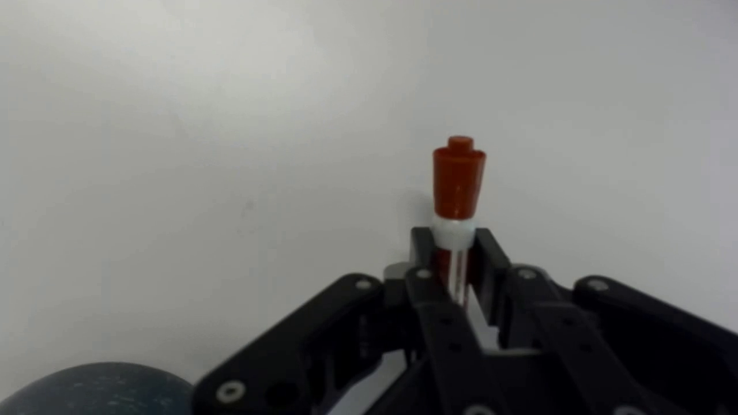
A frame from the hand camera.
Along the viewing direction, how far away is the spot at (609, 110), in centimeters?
22.1 cm or so.

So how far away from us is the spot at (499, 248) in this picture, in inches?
About 5.8 in from the camera.

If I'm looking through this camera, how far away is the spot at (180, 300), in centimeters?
Maybe 17.3 cm.

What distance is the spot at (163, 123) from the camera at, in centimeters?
The spot at (163, 123) sits about 17.1 cm away.

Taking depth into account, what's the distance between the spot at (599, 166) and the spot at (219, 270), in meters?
It comes to 0.193 m.

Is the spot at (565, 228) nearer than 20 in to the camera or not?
Yes.

